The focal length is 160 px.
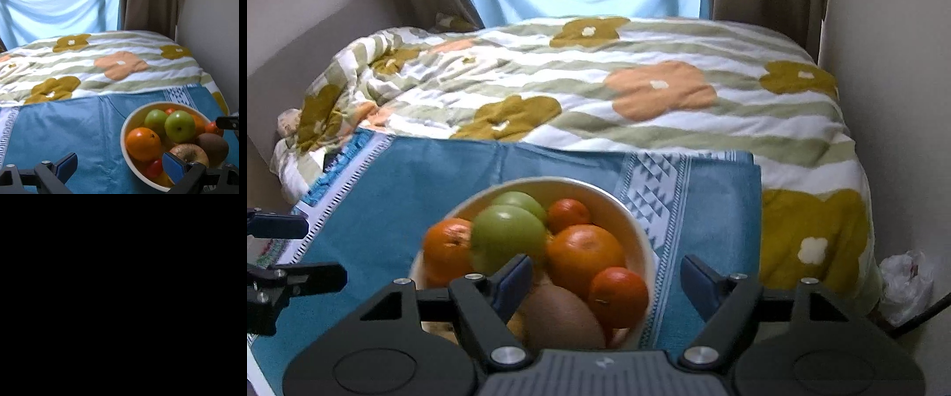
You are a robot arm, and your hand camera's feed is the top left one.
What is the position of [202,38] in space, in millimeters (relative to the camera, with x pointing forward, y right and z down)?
(1054, 604, -456)

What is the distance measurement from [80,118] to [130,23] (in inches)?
50.26

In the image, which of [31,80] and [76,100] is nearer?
[76,100]

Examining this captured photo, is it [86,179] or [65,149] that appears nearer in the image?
[86,179]

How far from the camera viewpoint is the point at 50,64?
927 millimetres

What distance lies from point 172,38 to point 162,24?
16.3 centimetres

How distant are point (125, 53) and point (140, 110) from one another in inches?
28.40

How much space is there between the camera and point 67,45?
110.0 centimetres

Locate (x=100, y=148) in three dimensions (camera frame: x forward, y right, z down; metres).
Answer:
(0.301, -0.036, 0.098)

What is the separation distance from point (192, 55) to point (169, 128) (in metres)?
1.161

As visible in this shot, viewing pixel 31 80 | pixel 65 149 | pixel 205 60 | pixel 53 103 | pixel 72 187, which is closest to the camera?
pixel 72 187

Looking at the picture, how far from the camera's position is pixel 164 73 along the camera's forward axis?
0.840 metres

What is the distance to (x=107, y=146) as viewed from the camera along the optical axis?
30.3cm

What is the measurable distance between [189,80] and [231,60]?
35.1 cm

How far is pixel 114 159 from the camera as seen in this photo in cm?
28.0

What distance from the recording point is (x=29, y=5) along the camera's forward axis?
1197 millimetres

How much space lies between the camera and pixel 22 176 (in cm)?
8.0

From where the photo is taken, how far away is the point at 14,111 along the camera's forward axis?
0.373 metres

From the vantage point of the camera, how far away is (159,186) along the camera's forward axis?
0.699 feet

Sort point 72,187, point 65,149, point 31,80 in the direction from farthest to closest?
1. point 31,80
2. point 65,149
3. point 72,187

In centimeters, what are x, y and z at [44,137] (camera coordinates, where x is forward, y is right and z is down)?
(31.8, -16.1, 8.3)

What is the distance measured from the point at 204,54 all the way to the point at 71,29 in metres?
1.202

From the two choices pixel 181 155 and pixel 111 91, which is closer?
pixel 181 155
